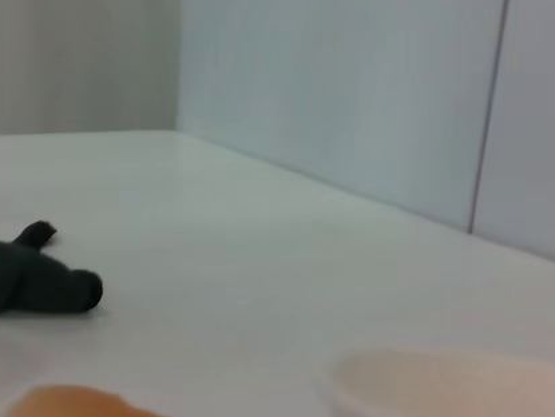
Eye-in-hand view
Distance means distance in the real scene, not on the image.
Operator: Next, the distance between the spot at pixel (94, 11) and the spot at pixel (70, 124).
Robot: It's about 21.8 cm.
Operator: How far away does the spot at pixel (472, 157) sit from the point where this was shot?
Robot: Depth: 60.6 cm.
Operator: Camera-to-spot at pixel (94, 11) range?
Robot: About 123.6 cm from the camera.
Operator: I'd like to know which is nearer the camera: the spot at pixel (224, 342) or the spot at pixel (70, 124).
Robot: Pretty sure it's the spot at pixel (224, 342).
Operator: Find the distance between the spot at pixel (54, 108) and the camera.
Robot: Maybe 139.1 cm.
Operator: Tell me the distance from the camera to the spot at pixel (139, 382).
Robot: It's 33.6 cm away.
